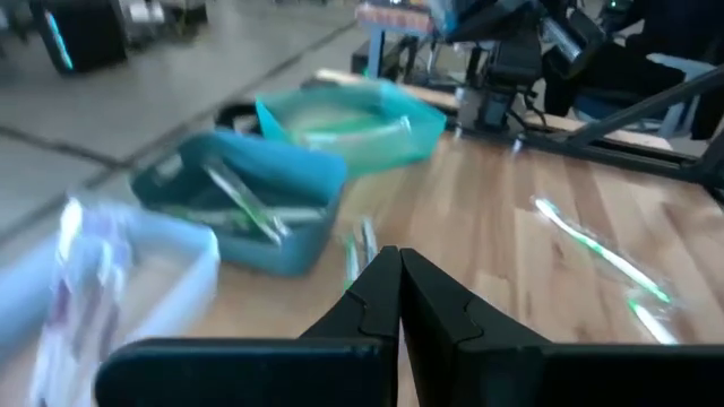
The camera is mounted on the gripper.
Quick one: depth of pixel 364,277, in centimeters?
The depth is 8.4 cm.

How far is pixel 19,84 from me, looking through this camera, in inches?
Looks like 105.6 in.

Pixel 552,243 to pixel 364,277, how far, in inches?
That's roughly 17.7 in.

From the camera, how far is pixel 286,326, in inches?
The depth is 13.2 in.

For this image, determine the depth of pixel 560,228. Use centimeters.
The depth is 48.7 cm.

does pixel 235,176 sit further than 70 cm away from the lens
No.

